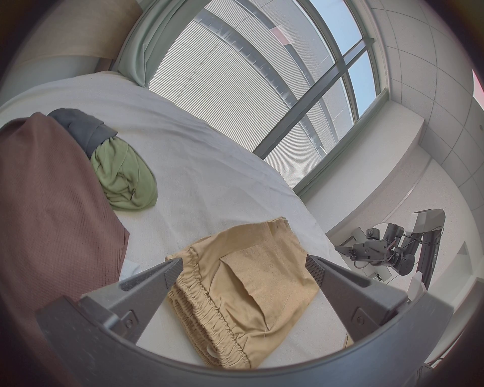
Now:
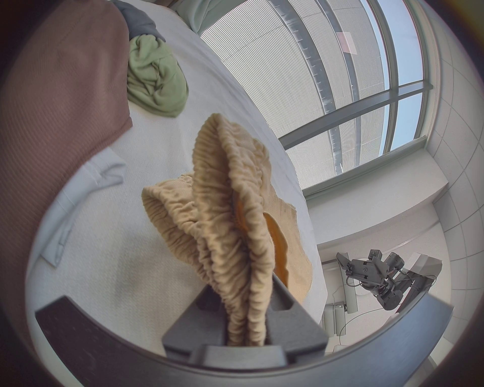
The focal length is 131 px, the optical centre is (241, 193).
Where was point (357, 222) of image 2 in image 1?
[356, 196]
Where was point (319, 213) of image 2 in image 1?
[318, 201]
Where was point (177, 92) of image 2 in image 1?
[147, 187]
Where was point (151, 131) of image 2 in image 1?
[142, 228]
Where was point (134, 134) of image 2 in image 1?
[134, 239]
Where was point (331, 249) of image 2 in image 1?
[343, 229]
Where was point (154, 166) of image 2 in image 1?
[157, 255]
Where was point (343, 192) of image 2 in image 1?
[332, 174]
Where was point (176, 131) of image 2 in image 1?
[159, 217]
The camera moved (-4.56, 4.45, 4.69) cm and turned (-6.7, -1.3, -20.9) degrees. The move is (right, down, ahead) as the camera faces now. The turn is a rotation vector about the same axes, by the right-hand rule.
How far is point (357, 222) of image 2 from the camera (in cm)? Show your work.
In image 1: (356, 196)
Lens distortion: too large to triangulate
Depth by eye ≈ 145.9 cm
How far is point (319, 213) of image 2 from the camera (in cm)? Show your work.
In image 1: (318, 201)
Lens distortion: too large to triangulate
Depth by eye ≈ 185.8 cm
